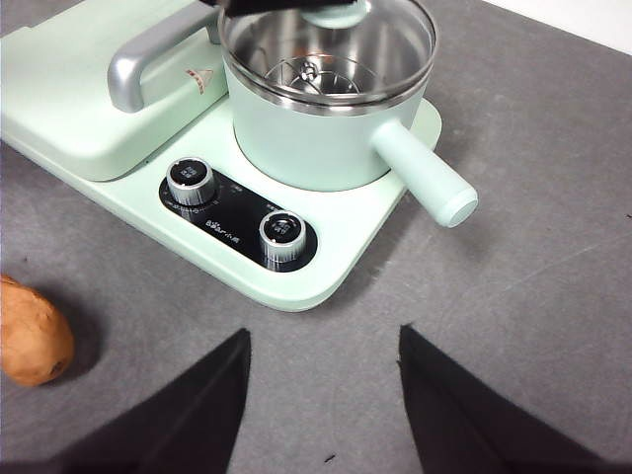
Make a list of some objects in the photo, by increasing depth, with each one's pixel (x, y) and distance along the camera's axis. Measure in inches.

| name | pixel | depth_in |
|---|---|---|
| orange brown round fruit | [38, 341] | 11.4 |
| mint green pot | [319, 106] | 11.4 |
| mint green electric cooker | [268, 151] | 13.4 |

